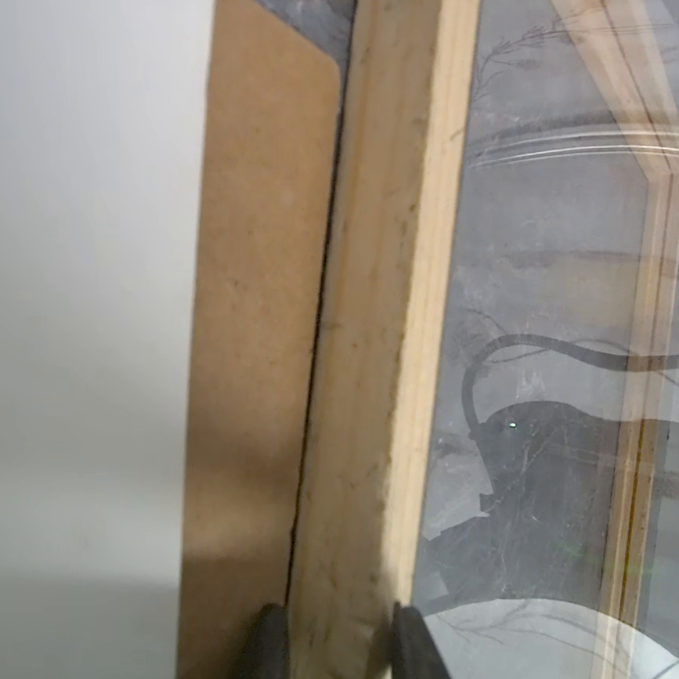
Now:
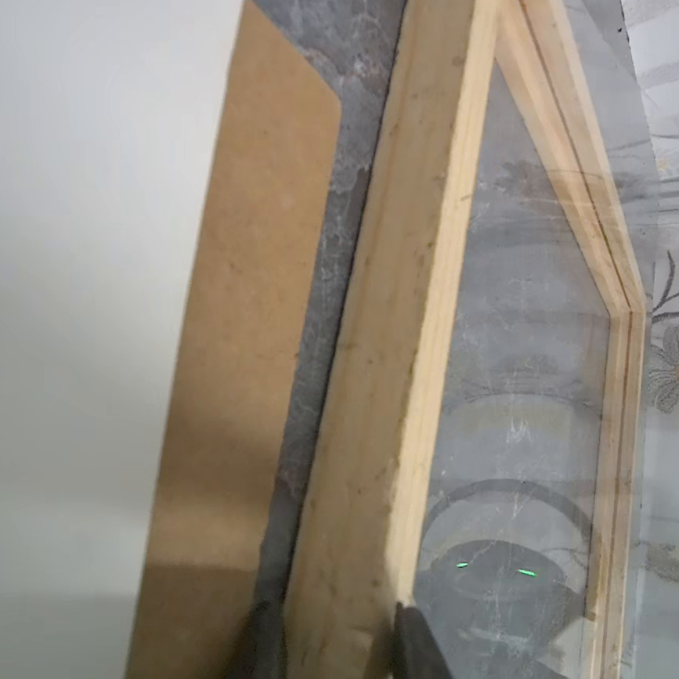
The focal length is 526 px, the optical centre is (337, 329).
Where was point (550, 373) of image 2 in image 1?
[570, 316]
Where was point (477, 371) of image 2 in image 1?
[481, 327]
